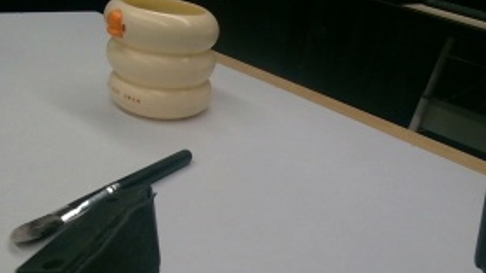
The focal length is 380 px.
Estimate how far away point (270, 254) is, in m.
0.244
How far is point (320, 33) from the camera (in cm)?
159.3
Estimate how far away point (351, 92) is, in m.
1.719
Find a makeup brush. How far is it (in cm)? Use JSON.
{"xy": [47, 225], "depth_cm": 21.4}
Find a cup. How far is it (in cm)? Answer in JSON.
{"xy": [163, 28], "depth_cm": 32.0}
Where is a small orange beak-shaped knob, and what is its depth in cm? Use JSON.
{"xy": [115, 19], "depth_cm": 31.8}
